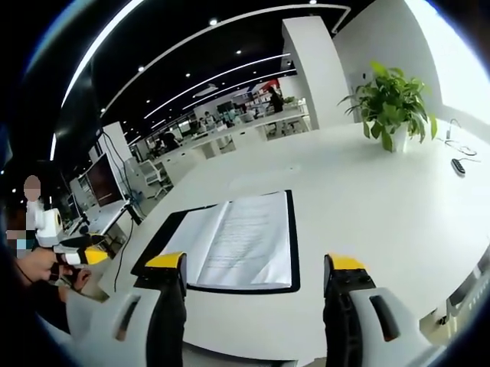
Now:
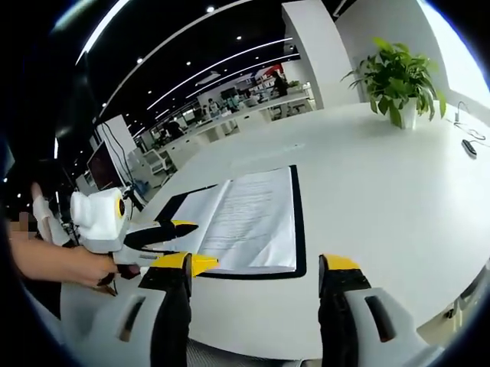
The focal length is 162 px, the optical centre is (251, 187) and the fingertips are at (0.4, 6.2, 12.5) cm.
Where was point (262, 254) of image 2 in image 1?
[262, 273]
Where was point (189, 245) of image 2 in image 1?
[193, 263]
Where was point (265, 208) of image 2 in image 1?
[263, 231]
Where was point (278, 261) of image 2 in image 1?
[276, 278]
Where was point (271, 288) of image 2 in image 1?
[270, 301]
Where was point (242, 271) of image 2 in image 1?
[244, 287]
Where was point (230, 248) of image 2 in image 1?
[232, 267]
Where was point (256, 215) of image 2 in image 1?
[255, 238]
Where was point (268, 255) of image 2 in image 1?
[267, 274]
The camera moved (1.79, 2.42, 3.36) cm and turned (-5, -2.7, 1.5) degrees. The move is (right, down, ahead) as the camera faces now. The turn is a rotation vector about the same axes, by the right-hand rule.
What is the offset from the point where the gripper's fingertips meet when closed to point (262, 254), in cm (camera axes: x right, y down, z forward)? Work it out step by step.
In image 1: (262, 273)
Lens distortion: small
Corrected for the turn = (262, 273) rotated by (5, 2.7, -1.5) degrees = (271, 256)
Disparity in x = 271 - 262 = 9 px, too small to triangulate
Depth by eye: about 23.0 cm
Right of the camera: about 1.6 cm
Down from the camera: about 10.3 cm
From the fingertips = (right, down, depth) - fingertips = (1.6, 10.3, 23.0) - (0.4, 6.2, 12.5) = (1.2, 4.1, 10.5) cm
Is that point where the fingertips would close? no
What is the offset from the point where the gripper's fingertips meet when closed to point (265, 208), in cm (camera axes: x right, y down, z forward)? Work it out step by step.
In image 1: (263, 231)
Lens distortion: small
Corrected for the turn = (263, 231) rotated by (5, 2.7, -1.5) degrees = (271, 216)
Disparity in y = 216 - 208 = 8 px, too small to triangulate
Depth by eye: about 32.7 cm
Right of the camera: about 2.8 cm
Down from the camera: about 4.4 cm
From the fingertips = (right, down, depth) - fingertips = (2.8, 4.4, 32.7) - (0.4, 6.2, 12.5) = (2.4, -1.8, 20.2) cm
Is that point where the fingertips would close? no
